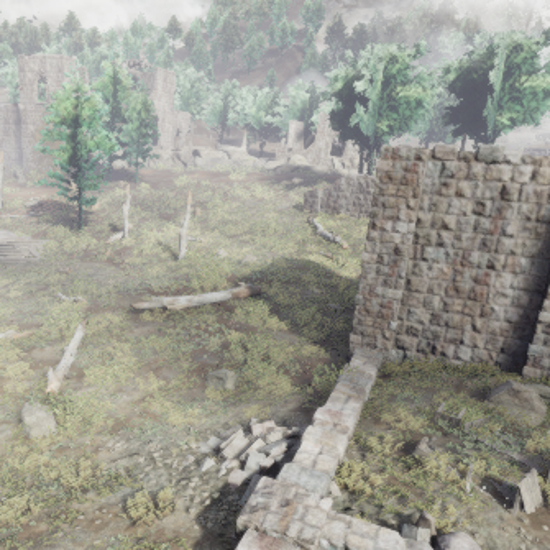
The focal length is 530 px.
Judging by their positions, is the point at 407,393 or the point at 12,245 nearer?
the point at 407,393

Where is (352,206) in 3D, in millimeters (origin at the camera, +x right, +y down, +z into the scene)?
(5219, -4524, 38277)

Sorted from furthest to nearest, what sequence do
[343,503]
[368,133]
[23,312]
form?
1. [368,133]
2. [23,312]
3. [343,503]

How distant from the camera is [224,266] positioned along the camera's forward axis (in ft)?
85.5

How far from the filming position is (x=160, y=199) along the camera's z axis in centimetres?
4253

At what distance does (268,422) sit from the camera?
12241mm

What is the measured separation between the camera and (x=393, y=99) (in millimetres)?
43503

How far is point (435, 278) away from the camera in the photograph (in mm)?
16319

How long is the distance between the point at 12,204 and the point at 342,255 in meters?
28.5

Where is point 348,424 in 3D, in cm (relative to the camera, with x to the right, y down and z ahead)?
(161, 334, 1143)

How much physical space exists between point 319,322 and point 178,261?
10994 millimetres

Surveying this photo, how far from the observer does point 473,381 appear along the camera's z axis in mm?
15159

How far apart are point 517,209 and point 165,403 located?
11.2 metres

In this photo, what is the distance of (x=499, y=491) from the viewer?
10382mm

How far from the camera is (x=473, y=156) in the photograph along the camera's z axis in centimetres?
1549

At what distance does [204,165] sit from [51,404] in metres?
55.2

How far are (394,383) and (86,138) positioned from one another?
27.0m

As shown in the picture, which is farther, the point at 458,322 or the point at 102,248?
the point at 102,248

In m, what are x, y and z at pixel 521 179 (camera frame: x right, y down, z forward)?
(6.54, -2.41, 15.23)

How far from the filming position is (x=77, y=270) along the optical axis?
28.3 meters

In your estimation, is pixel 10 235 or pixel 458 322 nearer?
pixel 458 322

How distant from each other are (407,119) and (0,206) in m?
32.6

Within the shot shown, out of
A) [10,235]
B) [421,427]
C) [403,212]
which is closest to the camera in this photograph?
[421,427]
